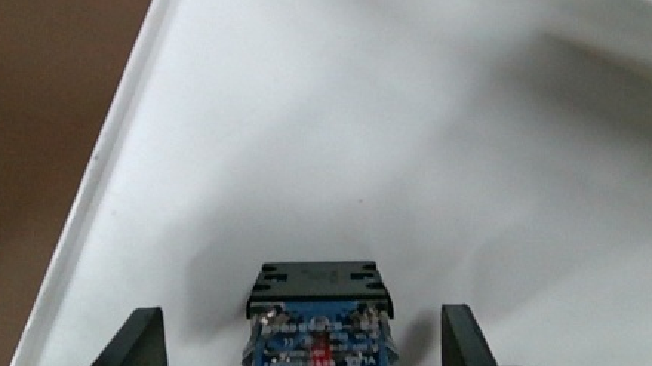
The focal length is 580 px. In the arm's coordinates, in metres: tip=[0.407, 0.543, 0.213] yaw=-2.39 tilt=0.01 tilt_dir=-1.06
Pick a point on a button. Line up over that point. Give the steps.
Button: pixel (314, 356)
Where the gripper would land: (302, 323)
Gap right in the image: about 0.005 m
Gap up in the image: about 0.013 m (measured in the arm's xy plane; from this camera angle, the point appears below the landing spot)
Image right, in the arm's axes = (cos(yaw), sin(yaw)) = (cos(-2.39), sin(-2.39)) = (-0.731, -0.683)
Image up, in the arm's axes = (-sin(yaw), cos(yaw)) = (0.683, -0.731)
Move = gap right * image right + gap up * image up = 0.005 * (-0.731, -0.683) + 0.013 * (0.683, -0.731) = (0.005, -0.013) m
Goal = tip + move = (0.407, 0.543) + (0.005, -0.013) = (0.412, 0.530) m
Distance to move = sqrt(0.005^2 + (-0.013)^2) = 0.014 m
Lined up already (within 0.02 m)? 0.014 < 0.02, so yes
